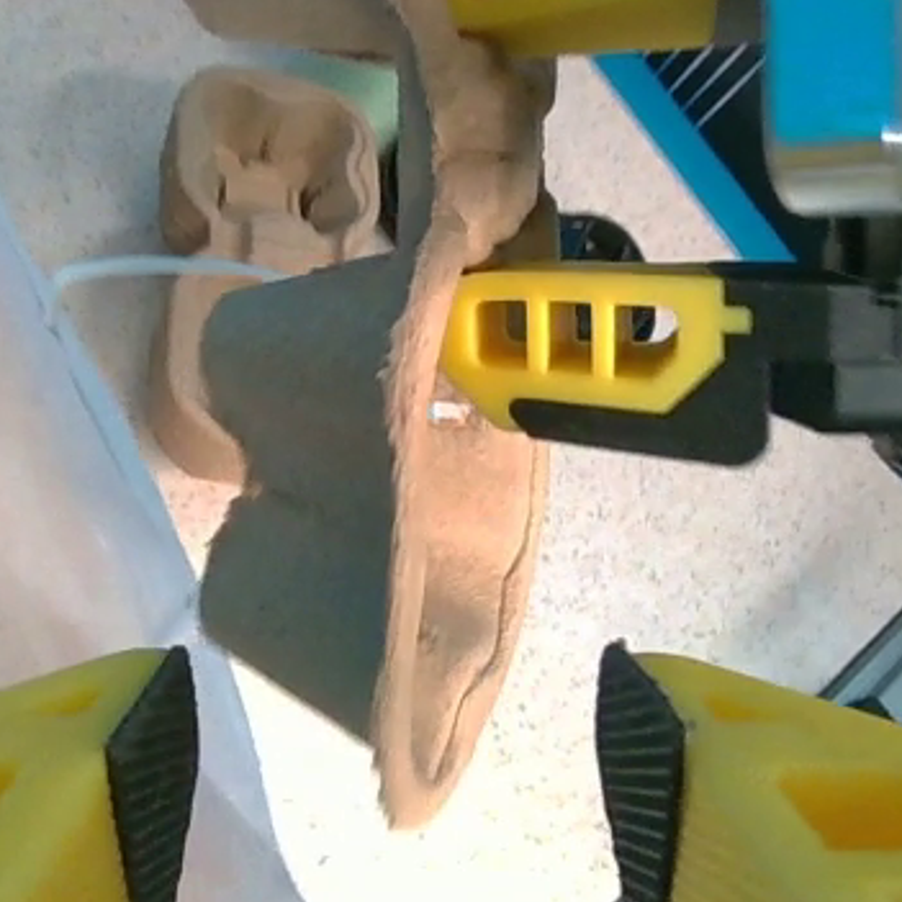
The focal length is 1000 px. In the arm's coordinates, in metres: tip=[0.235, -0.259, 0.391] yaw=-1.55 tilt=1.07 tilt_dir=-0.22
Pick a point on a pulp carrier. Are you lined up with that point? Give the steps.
Pulp carrier: at (451, 489)
Where the gripper would land if lowered straight down: (18, 877)
Gap right in the image ≈ 0.043 m
Gap up in the image ≈ 0.058 m
Image right, in the arm's axes = (cos(yaw), sin(yaw)) = (cos(-1.55), sin(-1.55)) = (0.021, -1.000)
Image up, in the arm's axes = (-sin(yaw), cos(yaw)) = (1.000, 0.021)
Move = gap right × image right + gap up × image up = 0.043 × (0.021, -1.000) + 0.058 × (1.000, 0.021) = (0.059, -0.042) m
Goal = tip + move = (0.235, -0.259) + (0.059, -0.042) = (0.294, -0.301) m
Length of the move = √(0.059² + (-0.042)²) = 0.072 m
Lined up (within 0.02 m)? 0.072 ≥ 0.02, so no
